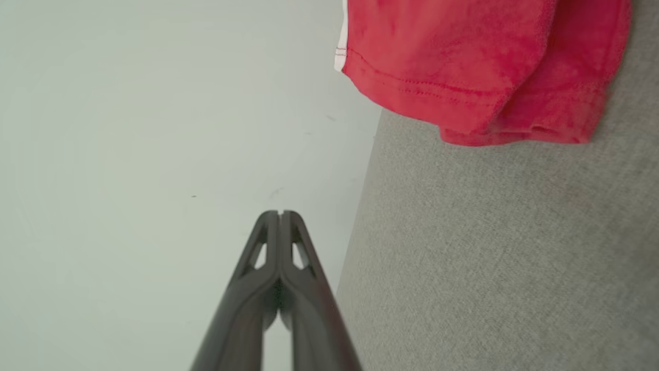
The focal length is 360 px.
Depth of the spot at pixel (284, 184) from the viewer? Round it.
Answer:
70 centimeters
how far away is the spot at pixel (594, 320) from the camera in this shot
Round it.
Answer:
15 centimeters
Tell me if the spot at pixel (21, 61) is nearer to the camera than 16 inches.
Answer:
nope
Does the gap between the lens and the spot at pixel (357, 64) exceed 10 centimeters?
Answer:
yep
